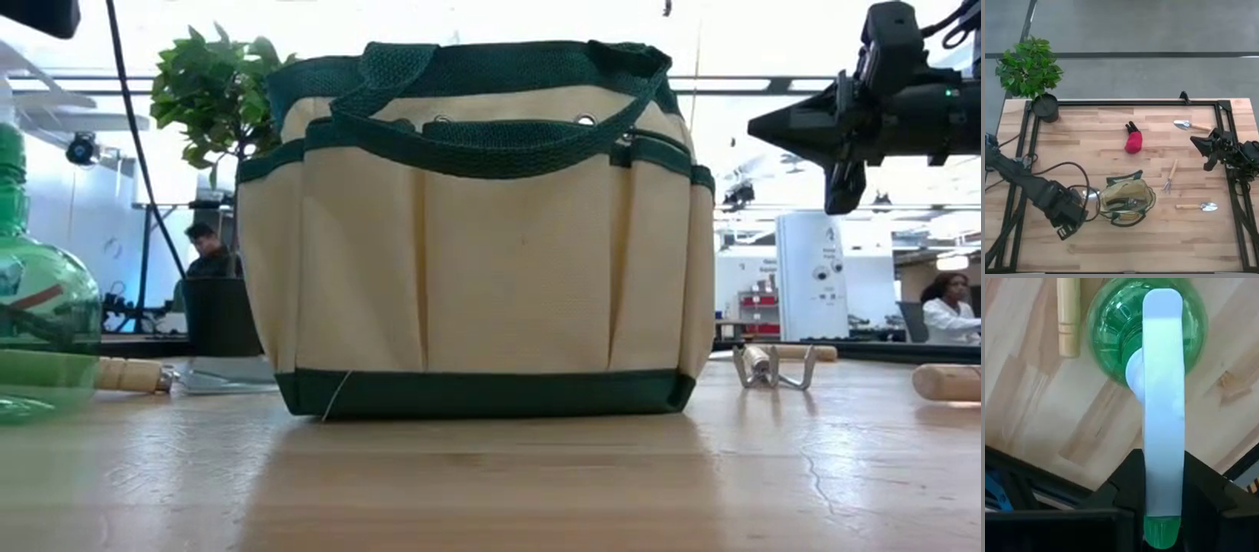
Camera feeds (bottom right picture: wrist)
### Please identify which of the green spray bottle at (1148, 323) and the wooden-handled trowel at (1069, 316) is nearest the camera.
the green spray bottle

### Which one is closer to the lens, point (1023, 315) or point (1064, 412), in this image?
point (1023, 315)

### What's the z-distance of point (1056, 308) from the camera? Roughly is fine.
8 inches

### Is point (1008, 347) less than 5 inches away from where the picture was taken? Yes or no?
no

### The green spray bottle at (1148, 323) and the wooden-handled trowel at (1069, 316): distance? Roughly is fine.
5 inches

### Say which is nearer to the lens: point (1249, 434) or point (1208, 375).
point (1208, 375)

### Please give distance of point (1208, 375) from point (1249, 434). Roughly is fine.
4 inches

